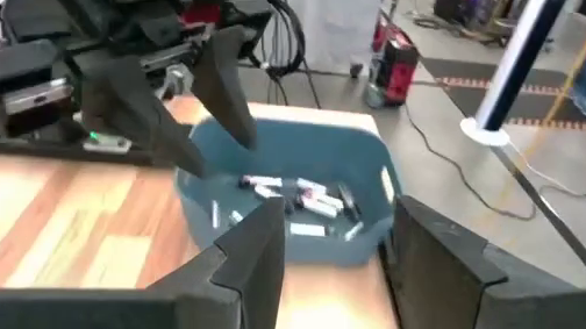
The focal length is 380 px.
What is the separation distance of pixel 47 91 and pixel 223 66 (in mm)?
100

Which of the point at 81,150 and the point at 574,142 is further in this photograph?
the point at 574,142

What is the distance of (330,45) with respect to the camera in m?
2.064

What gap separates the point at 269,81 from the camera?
1354mm

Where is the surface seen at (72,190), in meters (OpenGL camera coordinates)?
(-0.239, -0.028, -0.411)

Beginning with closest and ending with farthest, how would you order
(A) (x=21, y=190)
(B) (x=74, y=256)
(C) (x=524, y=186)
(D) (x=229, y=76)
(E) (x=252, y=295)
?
(E) (x=252, y=295)
(D) (x=229, y=76)
(B) (x=74, y=256)
(A) (x=21, y=190)
(C) (x=524, y=186)

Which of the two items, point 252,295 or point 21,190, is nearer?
point 252,295

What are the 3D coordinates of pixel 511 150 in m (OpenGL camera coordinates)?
(1.340, 0.086, -2.266)

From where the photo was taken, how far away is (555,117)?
271.8 centimetres

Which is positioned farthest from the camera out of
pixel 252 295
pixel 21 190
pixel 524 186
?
pixel 524 186

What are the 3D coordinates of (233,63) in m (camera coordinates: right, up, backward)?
(-0.040, 0.067, -0.247)

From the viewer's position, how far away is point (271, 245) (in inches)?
3.16

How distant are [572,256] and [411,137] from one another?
3.255 feet

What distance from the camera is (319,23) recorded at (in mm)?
1973

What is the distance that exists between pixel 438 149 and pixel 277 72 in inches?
51.43

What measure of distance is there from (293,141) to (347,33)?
5.802ft

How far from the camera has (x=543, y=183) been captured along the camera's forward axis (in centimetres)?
203.7

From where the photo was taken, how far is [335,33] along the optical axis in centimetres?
201.8

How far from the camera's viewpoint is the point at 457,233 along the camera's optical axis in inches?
3.10

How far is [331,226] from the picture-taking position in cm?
40.5

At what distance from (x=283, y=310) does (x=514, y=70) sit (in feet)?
7.366

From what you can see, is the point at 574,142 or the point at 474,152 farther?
the point at 574,142

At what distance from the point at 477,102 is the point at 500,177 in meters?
0.913
